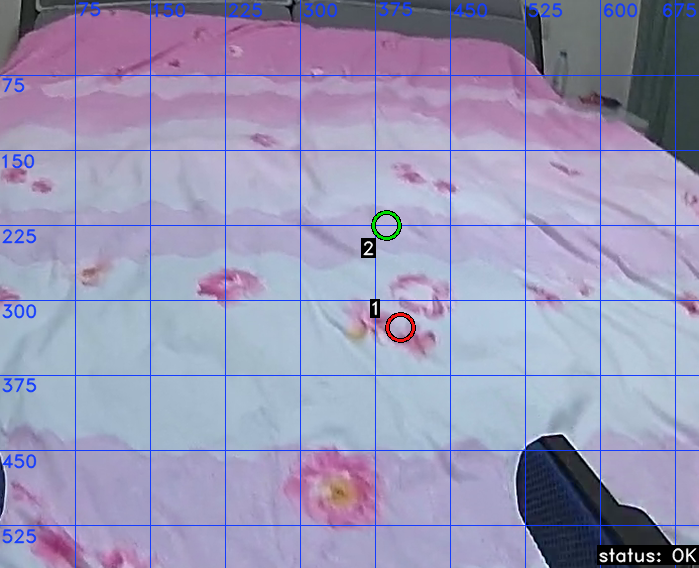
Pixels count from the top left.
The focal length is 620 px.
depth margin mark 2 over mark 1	0.17 m
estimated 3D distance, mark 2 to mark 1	0.21 m
